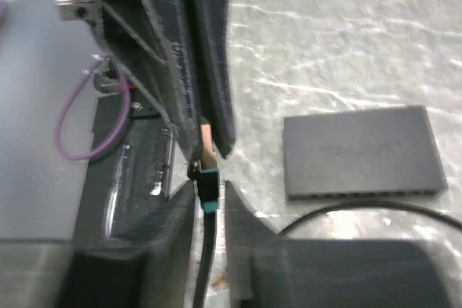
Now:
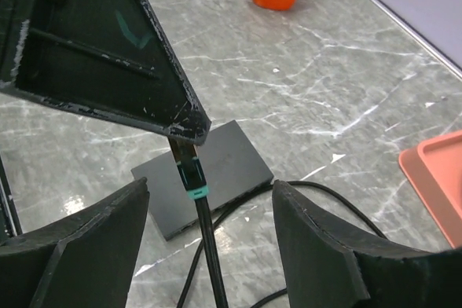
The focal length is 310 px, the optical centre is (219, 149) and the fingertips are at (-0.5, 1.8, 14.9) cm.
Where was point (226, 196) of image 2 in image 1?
[374, 184]
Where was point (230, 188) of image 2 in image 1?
[383, 178]
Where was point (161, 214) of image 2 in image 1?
[296, 172]
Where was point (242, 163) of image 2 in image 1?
[410, 158]
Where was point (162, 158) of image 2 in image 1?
[318, 118]
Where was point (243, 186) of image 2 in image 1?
[399, 183]
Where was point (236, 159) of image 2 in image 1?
[404, 150]
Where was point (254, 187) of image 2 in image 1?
[412, 189]
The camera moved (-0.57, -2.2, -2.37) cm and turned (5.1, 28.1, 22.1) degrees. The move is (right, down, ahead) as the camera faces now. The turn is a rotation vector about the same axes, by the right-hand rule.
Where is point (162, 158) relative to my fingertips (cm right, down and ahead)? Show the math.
Same point in image 1: (318, 118)
Lens distortion: small
Corrected for the turn = (318, 118) rotated by (-5.1, -28.1, -22.1) degrees = (153, 141)
Parallax in y = 141 - 158 = -17 px
Pixels from centre = 141 - 149 = -8 px
Depth = (focal length * move down - pixels from centre * move ahead) / parallax = (310 * (-2.2) - (-8) * (-2.37)) / (-17) = (-682 - 18.96) / (-17) = -700.96 / (-17) = 41.2 cm
Right of the camera = (x - centre x) * depth / focal length = (162 - 219) * 41.2 / 310 = -7.6 cm
Down from the camera = (y - centre y) * depth / focal length = (158 - 149) * 41.2 / 310 = 1.2 cm
Offset = (right, down, depth) - fingertips = (-7.6, 1.2, 41.2) - (-0.5, 1.8, 14.9) = (-7.1, -0.6, 26.3) cm
Would the fingertips close on that exact spot? no
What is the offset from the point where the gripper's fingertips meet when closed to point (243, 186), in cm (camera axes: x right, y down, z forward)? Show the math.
Same point in image 1: (399, 183)
Lens distortion: small
Corrected for the turn = (399, 183) rotated by (-5.1, -28.1, -22.1) degrees = (238, 170)
Parallax in y = 170 - 186 = -16 px
Pixels from centre = 170 - 149 = 21 px
Depth = (focal length * move down - pixels from centre * move ahead) / parallax = (310 * (-2.2) - 21 * (-2.37)) / (-16) = (-682 - (-49.77)) / (-16) = -632.23 / (-16) = 39.5 cm
Right of the camera = (x - centre x) * depth / focal length = (243 - 219) * 39.5 / 310 = 3.1 cm
Down from the camera = (y - centre y) * depth / focal length = (186 - 149) * 39.5 / 310 = 4.7 cm
Offset = (right, down, depth) - fingertips = (3.1, 4.7, 39.5) - (-0.5, 1.8, 14.9) = (3.6, 2.9, 24.6) cm
Would the fingertips close on that exact spot? no
